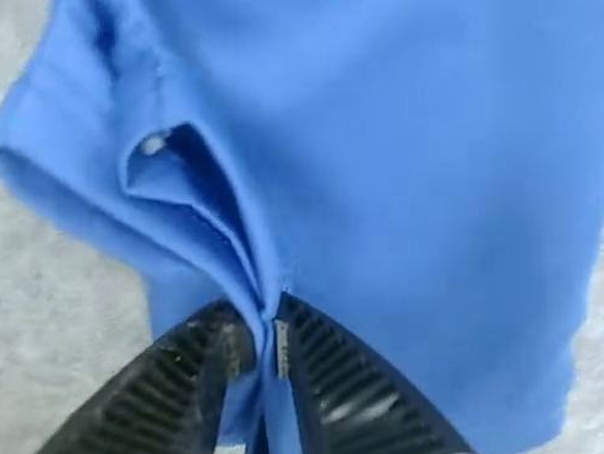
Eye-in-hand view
Next: the point at (12,349) or the point at (69,53), which is closer to the camera? Use a full sentence.
From the camera's viewpoint, the closer of the point at (12,349) and the point at (69,53) is the point at (69,53).

From the camera, how far is the point at (577,21)? Use a full sentence.
The camera is separated from the point at (577,21) by 141 mm.

What is the direct line distance between the point at (132,201) and the point at (61,309)? Use a full sentence.
In the real scene, the point at (132,201) and the point at (61,309) are separated by 69 mm, point to point.

